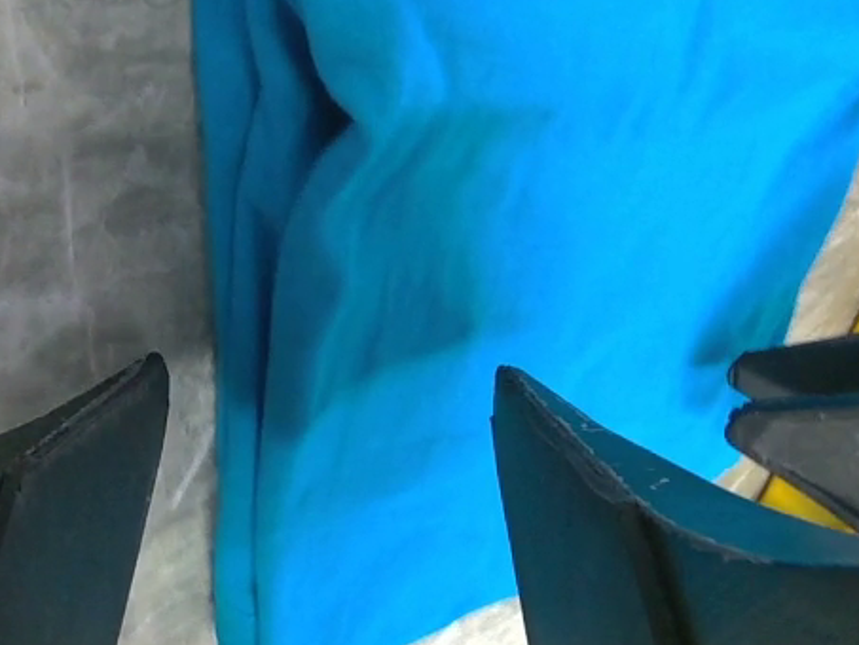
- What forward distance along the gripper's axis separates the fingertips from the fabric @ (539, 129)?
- About 1.6 inches
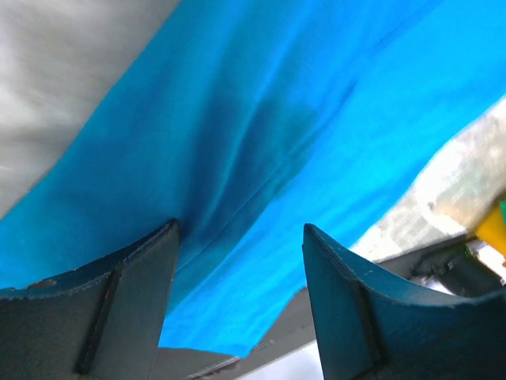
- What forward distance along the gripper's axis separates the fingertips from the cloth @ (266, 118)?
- About 1.3 inches
